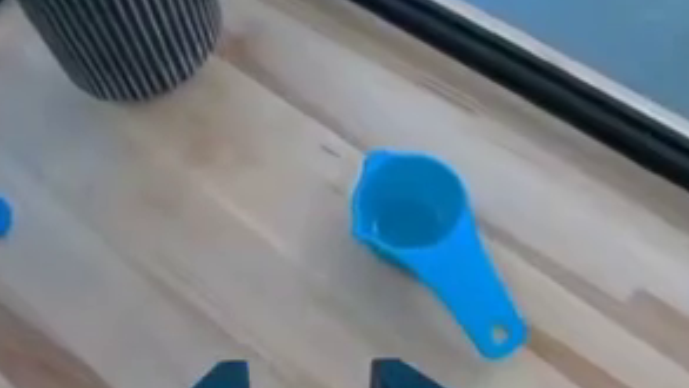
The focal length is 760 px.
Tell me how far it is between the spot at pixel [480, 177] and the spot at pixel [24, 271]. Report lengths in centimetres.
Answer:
About 31.0 cm
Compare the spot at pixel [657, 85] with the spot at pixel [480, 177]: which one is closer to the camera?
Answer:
The spot at pixel [480, 177]
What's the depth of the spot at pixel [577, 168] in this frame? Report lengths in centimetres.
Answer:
About 50.6 cm
